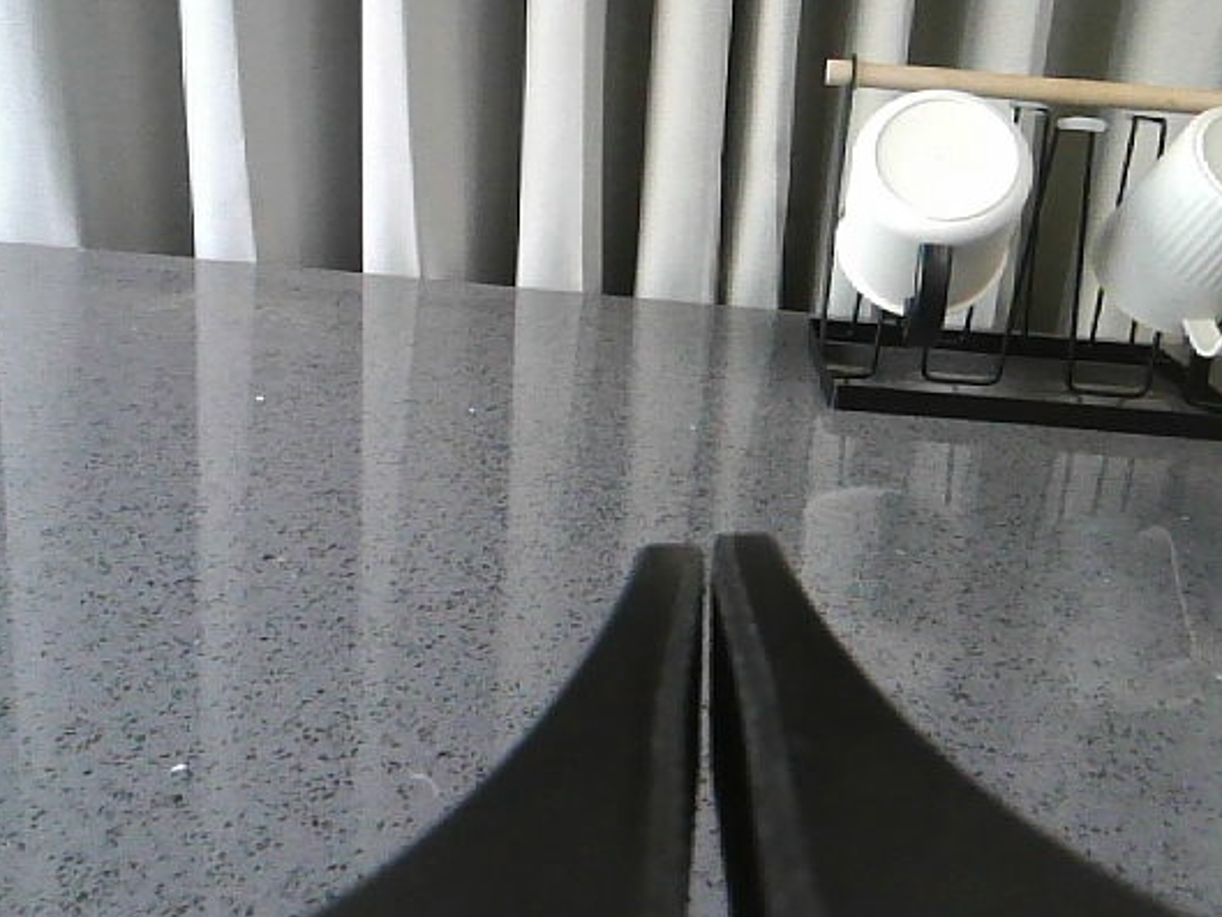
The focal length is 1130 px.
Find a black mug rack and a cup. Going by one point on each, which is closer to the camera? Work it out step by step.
Black mug rack: pixel (883, 361), depth ~ 65.8 cm
Cup: pixel (1213, 222), depth ~ 55.1 cm
Comparison: 55.1 < 65.8
Answer: cup
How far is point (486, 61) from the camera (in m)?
0.773
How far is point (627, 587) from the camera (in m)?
0.104
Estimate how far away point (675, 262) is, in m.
0.788
